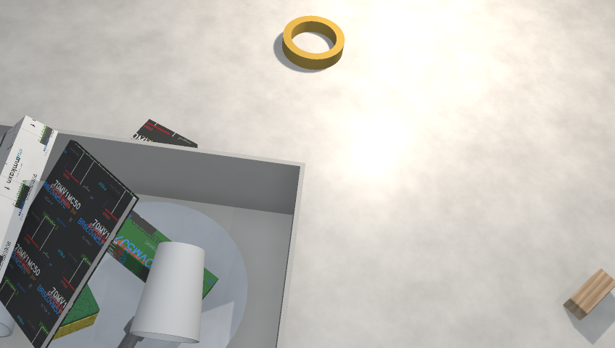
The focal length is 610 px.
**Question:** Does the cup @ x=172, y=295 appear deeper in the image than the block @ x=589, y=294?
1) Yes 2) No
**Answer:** 2

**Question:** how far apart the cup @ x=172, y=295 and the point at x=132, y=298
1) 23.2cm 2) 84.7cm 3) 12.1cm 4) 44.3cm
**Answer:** 3

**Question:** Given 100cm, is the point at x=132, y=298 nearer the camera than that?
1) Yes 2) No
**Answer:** 1

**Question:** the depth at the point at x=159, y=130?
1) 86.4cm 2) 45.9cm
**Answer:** 1

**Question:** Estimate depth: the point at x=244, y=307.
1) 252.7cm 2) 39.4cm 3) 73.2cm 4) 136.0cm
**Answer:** 3

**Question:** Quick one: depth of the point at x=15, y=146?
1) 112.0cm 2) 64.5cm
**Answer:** 2

